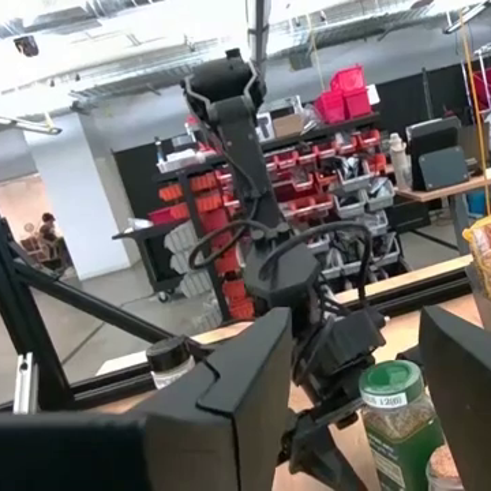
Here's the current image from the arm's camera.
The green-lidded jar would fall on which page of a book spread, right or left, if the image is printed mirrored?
left
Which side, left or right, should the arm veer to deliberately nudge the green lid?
right
